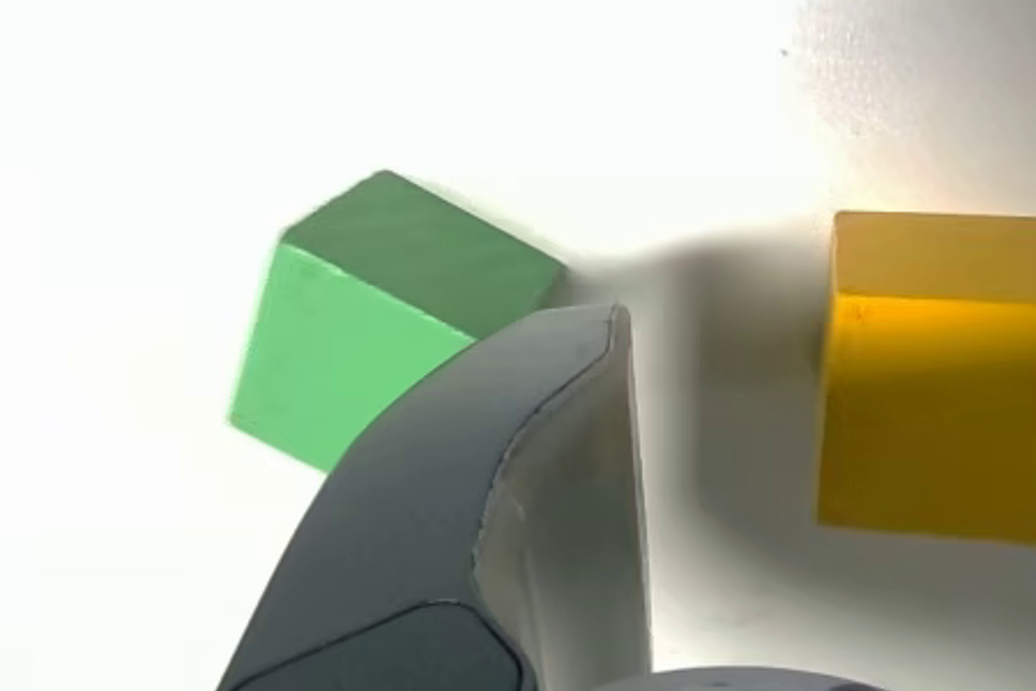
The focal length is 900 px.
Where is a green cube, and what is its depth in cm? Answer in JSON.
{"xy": [387, 279], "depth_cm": 14.5}
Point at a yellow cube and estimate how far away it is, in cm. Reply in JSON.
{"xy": [981, 328], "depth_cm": 12.4}
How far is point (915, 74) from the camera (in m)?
0.15
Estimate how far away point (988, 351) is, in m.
0.12
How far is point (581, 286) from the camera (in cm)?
17.7
